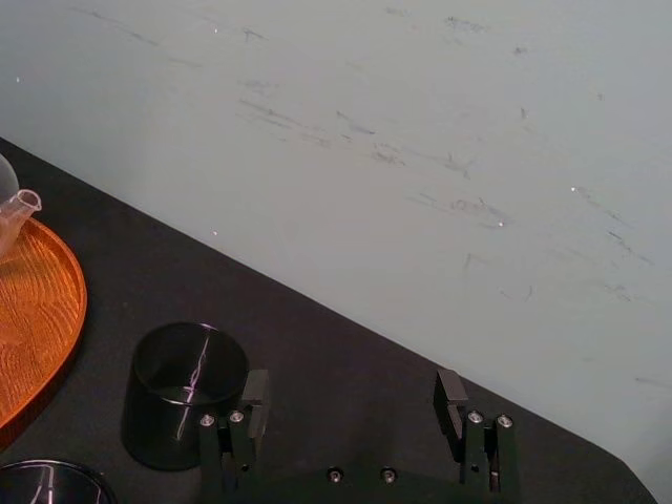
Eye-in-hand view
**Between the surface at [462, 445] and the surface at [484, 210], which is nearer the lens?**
surface at [462, 445]

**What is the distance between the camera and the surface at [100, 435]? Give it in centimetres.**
24.6

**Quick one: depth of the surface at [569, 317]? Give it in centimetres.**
38.5

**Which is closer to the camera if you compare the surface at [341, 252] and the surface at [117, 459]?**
surface at [117, 459]

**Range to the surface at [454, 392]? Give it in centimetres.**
16.3

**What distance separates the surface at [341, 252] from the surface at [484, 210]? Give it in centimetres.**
14.6

